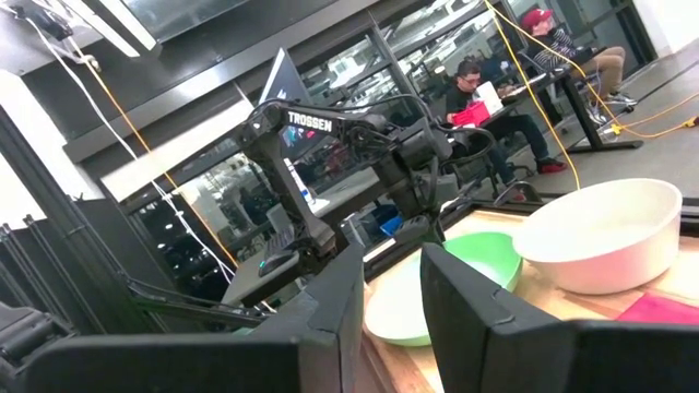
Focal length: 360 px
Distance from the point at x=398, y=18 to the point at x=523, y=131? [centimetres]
Close to 183 centimeters.
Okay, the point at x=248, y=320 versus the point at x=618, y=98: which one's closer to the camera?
It looks like the point at x=248, y=320 is nearer.
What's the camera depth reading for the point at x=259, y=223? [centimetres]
Depth: 356 centimeters.
